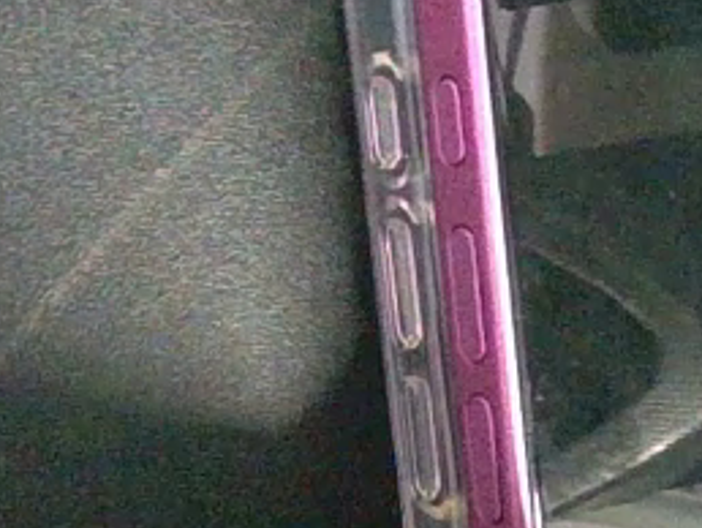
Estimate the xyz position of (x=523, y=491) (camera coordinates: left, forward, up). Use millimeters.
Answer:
(-14, 87, -19)

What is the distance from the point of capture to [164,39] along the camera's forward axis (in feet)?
0.293

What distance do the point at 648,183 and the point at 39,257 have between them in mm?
51

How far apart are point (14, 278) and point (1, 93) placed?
1.4 cm

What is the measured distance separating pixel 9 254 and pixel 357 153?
3.1cm

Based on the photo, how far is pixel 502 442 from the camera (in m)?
0.087

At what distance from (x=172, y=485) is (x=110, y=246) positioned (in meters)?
0.020

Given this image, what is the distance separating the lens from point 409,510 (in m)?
0.098

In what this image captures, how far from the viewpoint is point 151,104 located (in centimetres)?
8.9

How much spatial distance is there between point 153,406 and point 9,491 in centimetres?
1.2

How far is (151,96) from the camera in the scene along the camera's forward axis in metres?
0.089

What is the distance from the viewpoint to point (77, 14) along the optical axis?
86mm

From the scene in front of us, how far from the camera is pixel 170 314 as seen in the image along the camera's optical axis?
9.1 cm

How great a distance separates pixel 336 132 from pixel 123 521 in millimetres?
37

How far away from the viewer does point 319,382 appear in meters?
0.098

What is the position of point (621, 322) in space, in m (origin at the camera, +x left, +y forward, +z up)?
(-0.024, 0.093, -0.005)

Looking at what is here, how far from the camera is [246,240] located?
0.094 metres

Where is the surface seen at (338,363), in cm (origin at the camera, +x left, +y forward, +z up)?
(0.1, 9.9, -0.9)
